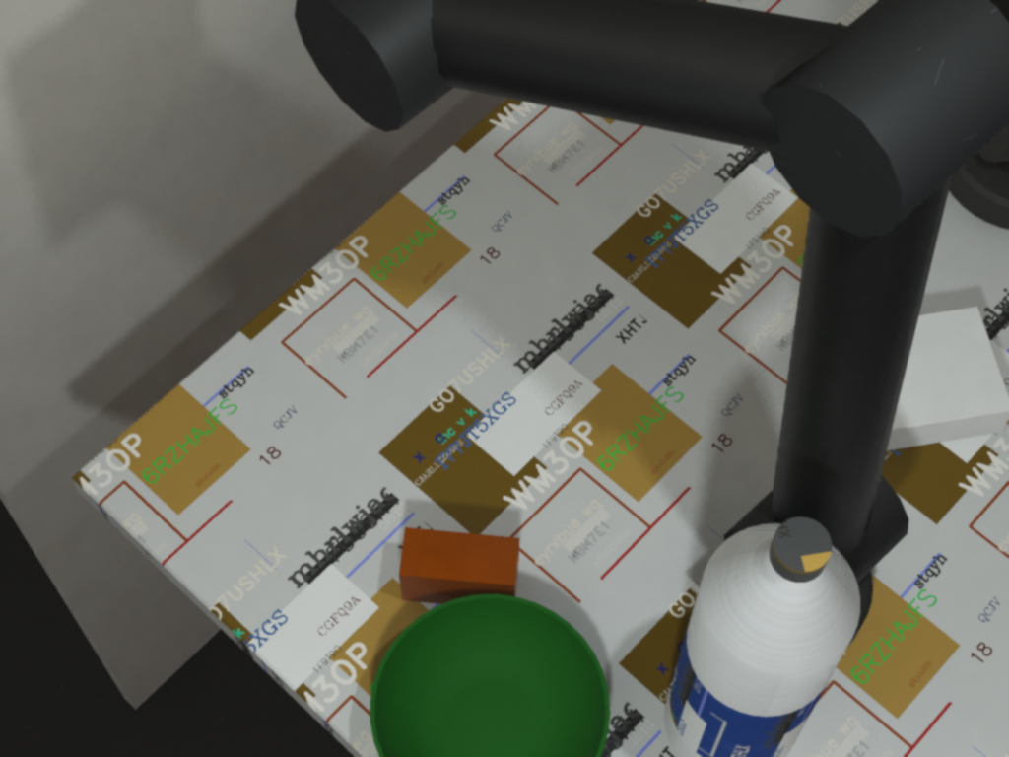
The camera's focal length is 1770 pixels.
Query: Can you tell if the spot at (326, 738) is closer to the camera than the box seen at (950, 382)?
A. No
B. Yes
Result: A
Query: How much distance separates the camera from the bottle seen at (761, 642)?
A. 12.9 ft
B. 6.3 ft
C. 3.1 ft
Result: C
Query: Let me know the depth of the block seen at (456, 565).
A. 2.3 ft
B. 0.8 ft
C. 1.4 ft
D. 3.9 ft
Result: D
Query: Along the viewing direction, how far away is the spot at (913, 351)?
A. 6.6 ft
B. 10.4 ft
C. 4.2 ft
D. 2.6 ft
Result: C
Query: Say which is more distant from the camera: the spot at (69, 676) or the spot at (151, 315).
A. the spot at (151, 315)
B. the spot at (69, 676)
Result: B
